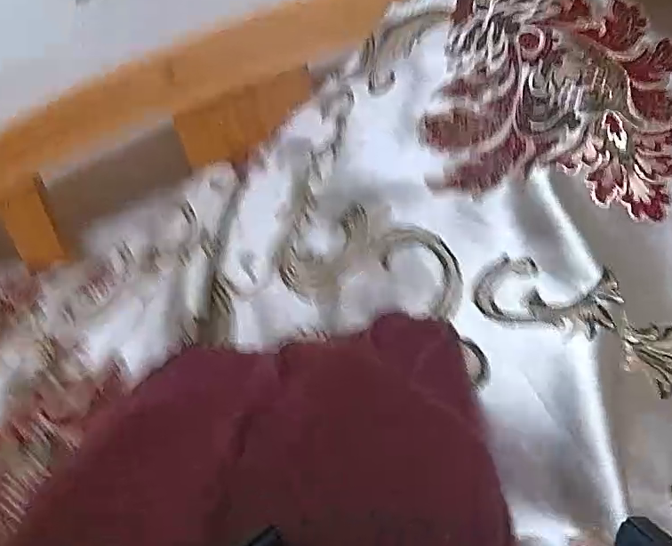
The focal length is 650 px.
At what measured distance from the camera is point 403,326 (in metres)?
0.24

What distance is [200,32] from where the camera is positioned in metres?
0.58

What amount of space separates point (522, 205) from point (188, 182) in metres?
0.37

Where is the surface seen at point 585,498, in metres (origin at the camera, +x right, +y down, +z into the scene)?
(0.064, 0.058, 0.156)

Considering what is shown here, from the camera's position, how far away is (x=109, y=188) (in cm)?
58.3

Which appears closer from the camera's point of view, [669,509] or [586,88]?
[669,509]

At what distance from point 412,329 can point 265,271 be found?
150 mm

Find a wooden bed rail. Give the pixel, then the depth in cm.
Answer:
(88, 116), 53.5 cm

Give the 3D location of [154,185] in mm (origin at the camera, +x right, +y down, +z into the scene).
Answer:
(-166, -82, 582)

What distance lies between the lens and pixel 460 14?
371 millimetres

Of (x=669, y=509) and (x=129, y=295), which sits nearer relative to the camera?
(x=669, y=509)

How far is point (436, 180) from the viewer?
0.32 metres

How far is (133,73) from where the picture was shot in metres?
0.53

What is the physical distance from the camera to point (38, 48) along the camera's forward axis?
575 mm

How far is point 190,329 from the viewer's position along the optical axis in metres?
0.35

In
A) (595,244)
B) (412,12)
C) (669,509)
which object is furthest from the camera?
(412,12)

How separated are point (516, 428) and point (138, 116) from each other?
1.467 feet

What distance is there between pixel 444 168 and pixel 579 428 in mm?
172
